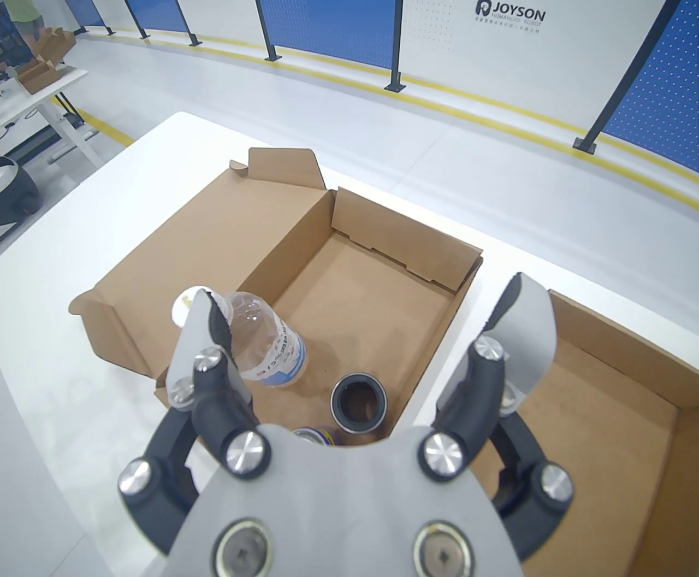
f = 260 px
Let me know the depth of point (614,438). (in m) Just the number.
0.251
I'm trying to figure out if point (511,404) or point (287,416) is closer to the camera. Which?
point (511,404)
I want the one farther from the camera, point (216,130) or point (487,77).
point (487,77)
